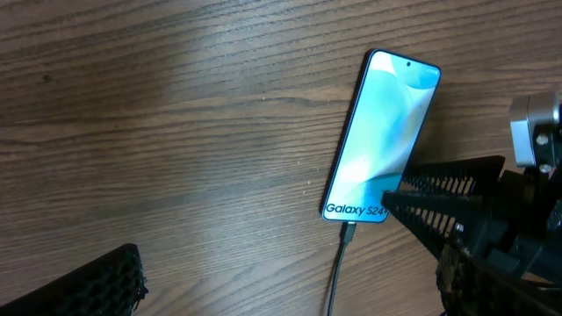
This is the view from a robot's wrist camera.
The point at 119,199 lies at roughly 22 cm from the camera.
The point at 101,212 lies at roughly 22 cm from the camera.
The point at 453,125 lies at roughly 29 cm from the camera.
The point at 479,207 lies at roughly 19 cm from the camera.
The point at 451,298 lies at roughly 8 cm from the camera.
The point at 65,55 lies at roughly 18 cm from the camera.
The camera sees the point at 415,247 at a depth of 34 cm.
